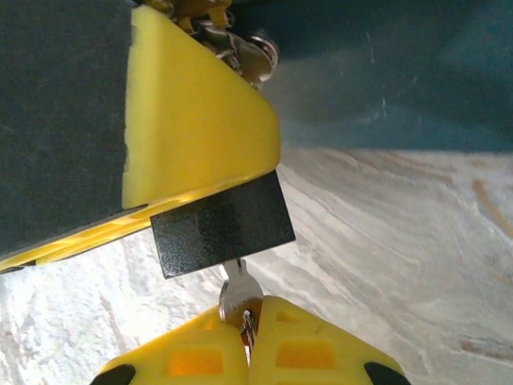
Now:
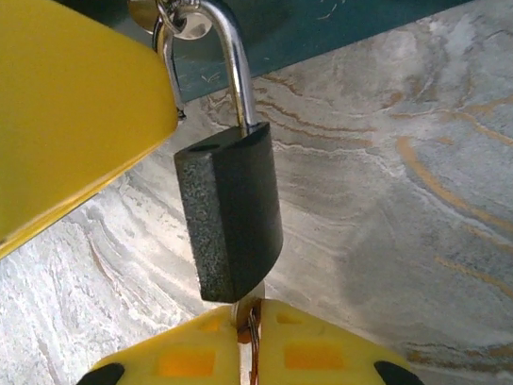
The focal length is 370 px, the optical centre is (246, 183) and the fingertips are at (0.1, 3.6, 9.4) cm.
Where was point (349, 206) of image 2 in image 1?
[426, 225]
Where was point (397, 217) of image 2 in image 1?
[466, 240]
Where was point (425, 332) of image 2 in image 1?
[479, 329]
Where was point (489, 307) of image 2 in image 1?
out of view
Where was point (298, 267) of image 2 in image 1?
[374, 267]
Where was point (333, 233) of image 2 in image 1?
[409, 244]
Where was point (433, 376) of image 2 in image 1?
[482, 362]
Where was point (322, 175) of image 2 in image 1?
[405, 198]
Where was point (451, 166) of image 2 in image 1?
out of view
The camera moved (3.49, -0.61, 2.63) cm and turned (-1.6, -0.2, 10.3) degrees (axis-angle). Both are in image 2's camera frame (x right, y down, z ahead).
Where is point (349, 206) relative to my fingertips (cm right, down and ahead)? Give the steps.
Match in image 1: (426, 225)
Lens distortion: small
Without the rotation = (426, 225) rotated by (1.6, 0.2, -10.3) degrees = (431, 182)
Disparity in x = 431 − 349 = 82 px
Pixels from centre = 431 − 246 = 185 px
Depth = (focal length × move right − pixels from centre × move ahead) / disparity = (370 × 3.49 − 185 × 2.63) / 82 = (1291.3 − 486.55) / 82 = 804.75 / 82 = 9.8 cm
Right of the camera = (x − centre x) × depth / focal length = (349 − 246) × 9.8 / 370 = 2.7 cm
Down from the camera = (y − centre y) × depth / focal length = (206 − 183) × 9.8 / 370 = 0.6 cm
From the fingertips = (right, down, depth) − fingertips = (2.7, 0.6, 9.8) − (0.1, 3.6, 9.4) = (2.6, -3.0, 0.4) cm
Between the fingers? no
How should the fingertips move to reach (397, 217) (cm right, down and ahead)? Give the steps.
Match in image 1: (466, 240)
Lens distortion: small
Without the rotation = (466, 240) rotated by (1.6, 0.2, -10.3) degrees = (473, 189)
Disparity in x = 473 − 397 = 76 px
Pixels from centre = 473 − 246 = 227 px
Depth = (focal length × move right − pixels from centre × move ahead) / disparity = (370 × 3.49 − 227 × 2.63) / 76 = (1291.3 − 597.01) / 76 = 694.29 / 76 = 9.1 cm
Right of the camera = (x − centre x) × depth / focal length = (397 − 246) × 9.1 / 370 = 3.7 cm
Down from the camera = (y − centre y) × depth / focal length = (217 − 183) × 9.1 / 370 = 0.8 cm
From the fingertips = (right, down, depth) − fingertips = (3.7, 0.8, 9.1) − (0.1, 3.6, 9.4) = (3.6, -2.8, -0.3) cm
Between the fingers? no
